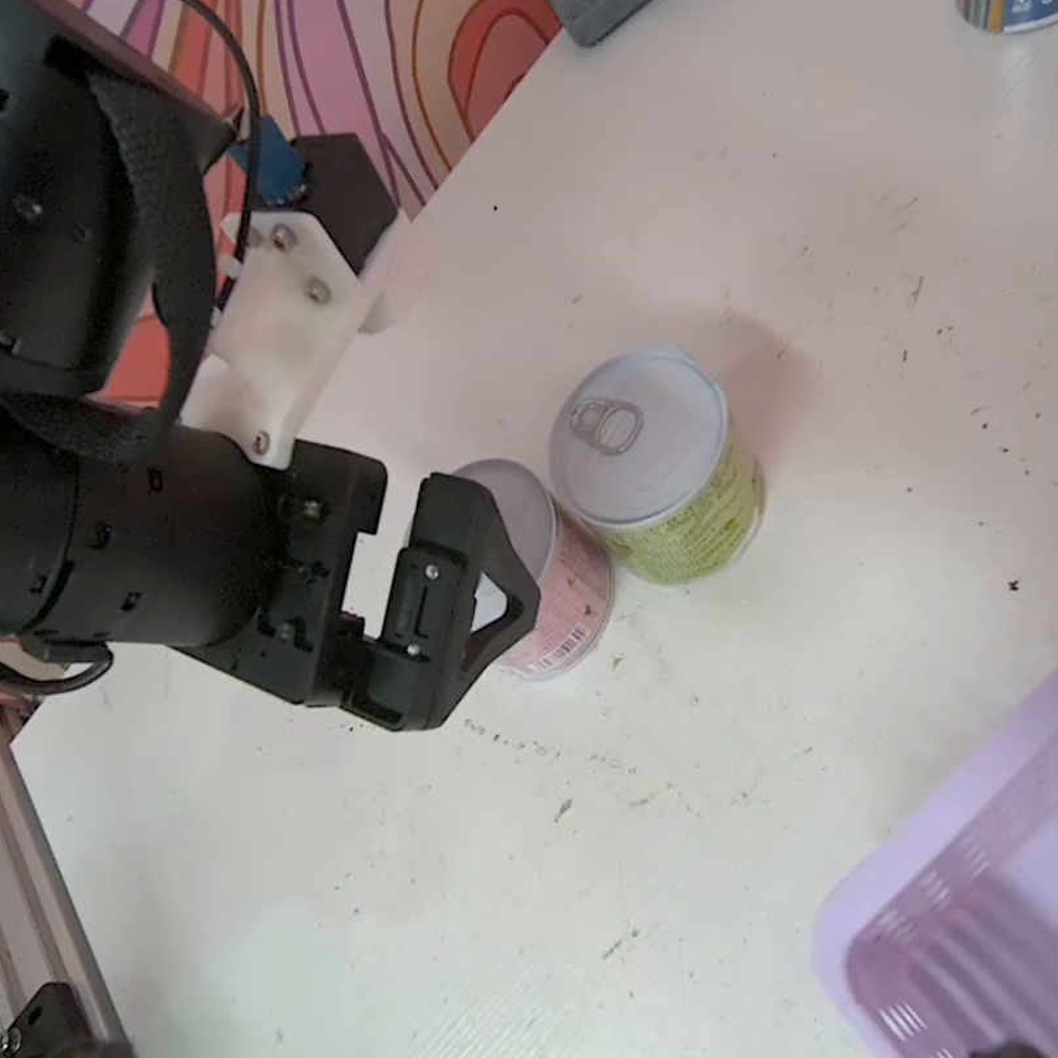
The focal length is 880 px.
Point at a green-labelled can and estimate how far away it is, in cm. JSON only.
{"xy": [653, 460], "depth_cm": 34.4}
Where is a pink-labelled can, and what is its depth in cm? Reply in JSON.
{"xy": [558, 547], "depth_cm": 35.6}
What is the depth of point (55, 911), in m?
0.491
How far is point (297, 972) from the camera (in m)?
0.407
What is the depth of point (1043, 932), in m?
0.285
